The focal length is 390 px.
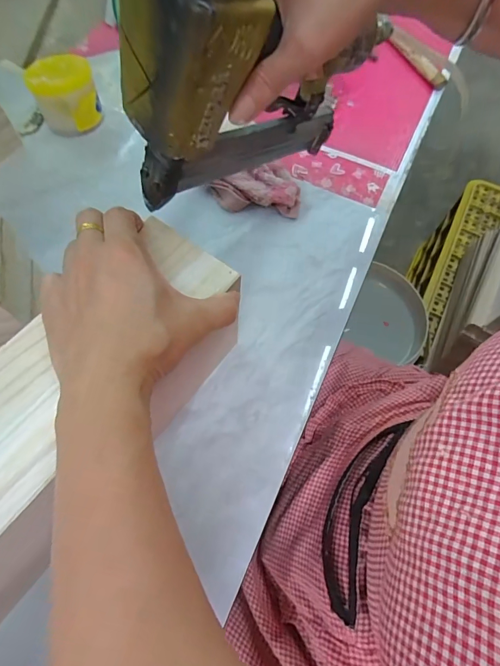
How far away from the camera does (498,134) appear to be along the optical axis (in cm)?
148.7

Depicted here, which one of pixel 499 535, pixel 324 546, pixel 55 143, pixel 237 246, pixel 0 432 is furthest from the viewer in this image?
pixel 55 143

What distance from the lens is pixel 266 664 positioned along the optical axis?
1.128 feet

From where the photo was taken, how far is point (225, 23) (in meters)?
0.180

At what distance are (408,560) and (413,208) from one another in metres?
1.409

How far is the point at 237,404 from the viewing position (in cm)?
37.6

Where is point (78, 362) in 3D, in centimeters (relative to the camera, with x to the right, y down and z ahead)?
(-9.2, 1.6, 20.7)

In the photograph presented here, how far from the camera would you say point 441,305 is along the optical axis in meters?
0.893

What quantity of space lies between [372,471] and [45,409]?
10.30 inches

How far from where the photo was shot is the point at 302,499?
38.6 cm

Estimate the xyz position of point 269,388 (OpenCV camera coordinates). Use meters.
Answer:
(0.019, 0.055, 0.385)

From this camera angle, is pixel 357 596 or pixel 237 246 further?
pixel 237 246

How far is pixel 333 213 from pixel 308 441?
0.280 metres

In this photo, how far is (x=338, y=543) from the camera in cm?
32.8

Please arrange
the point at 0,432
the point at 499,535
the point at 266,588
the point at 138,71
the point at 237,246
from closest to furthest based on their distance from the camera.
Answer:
the point at 499,535 < the point at 138,71 < the point at 0,432 < the point at 266,588 < the point at 237,246

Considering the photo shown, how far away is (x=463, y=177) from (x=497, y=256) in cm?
100.2

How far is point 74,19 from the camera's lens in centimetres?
66.9

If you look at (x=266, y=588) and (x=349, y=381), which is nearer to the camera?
(x=266, y=588)

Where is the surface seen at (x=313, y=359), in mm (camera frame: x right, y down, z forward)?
(66, 28, 401)

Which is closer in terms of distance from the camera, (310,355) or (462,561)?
(462,561)

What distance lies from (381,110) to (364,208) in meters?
0.205

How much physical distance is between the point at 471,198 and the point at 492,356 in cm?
103.3

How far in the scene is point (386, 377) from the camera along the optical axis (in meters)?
0.465
